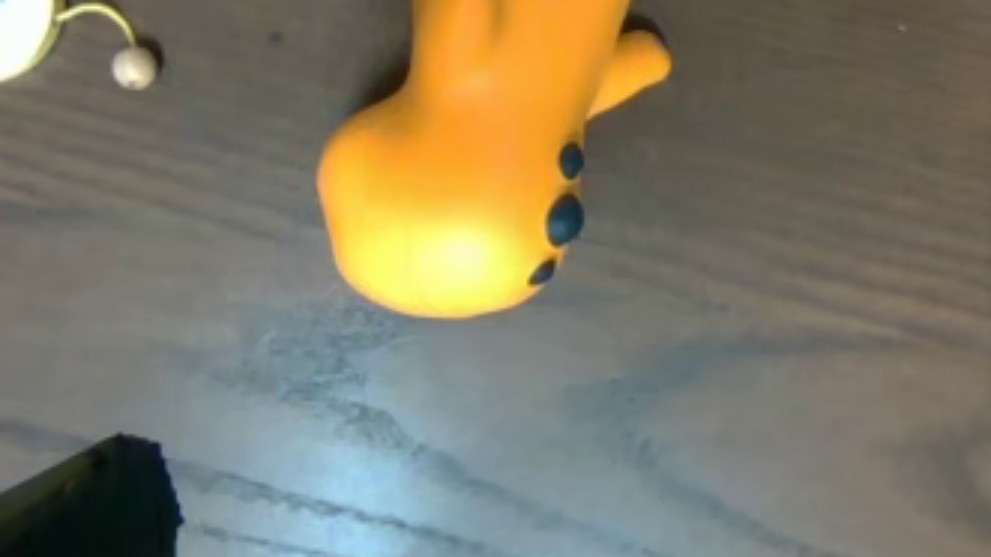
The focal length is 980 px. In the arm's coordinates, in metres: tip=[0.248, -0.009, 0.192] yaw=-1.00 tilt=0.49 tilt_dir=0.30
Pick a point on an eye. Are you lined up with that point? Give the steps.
Eye: at (567, 211)
Where the gripper would land: (528, 290)
Error right in the image ≈ 0.009 m
Error up in the image ≈ 0.020 m
Image right, in the arm's axes = (cos(yaw), sin(yaw)) = (cos(-1.00), sin(-1.00)) = (0.540, -0.841)
Image up, in the arm's axes = (-sin(yaw), cos(yaw)) = (0.841, 0.540)
Move = error right × image right + error up × image up = 0.009 × (0.540, -0.841) + 0.020 × (0.841, 0.540) = (0.022, 0.003) m
Target = tip + move = (0.248, -0.009) + (0.022, 0.003) = (0.270, -0.006) m
Length of the move = √(0.022² + 0.003²) = 0.022 m
Lined up (within 0.02 m)? 0.022 ≥ 0.02, so no
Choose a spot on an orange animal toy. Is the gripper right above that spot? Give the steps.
Orange animal toy: at (453, 163)
Where the gripper would land: (528, 290)
Error right in the image ≈ -0.019 m
Error up in the image ≈ 0.032 m
Image right, in the arm's axes = (cos(yaw), sin(yaw)) = (cos(-1.00), sin(-1.00)) = (0.540, -0.841)
Image up, in the arm's axes = (-sin(yaw), cos(yaw)) = (0.841, 0.540)
Move = error right × image right + error up × image up = -0.019 × (0.540, -0.841) + 0.032 × (0.841, 0.540) = (0.017, 0.033) m
Target = tip + move = (0.248, -0.009) + (0.017, 0.033) = (0.265, 0.024) m
Length of the move = √(0.017² + 0.033²) = 0.037 m
Lined up (within 0.02 m)? 0.037 ≥ 0.02, so no
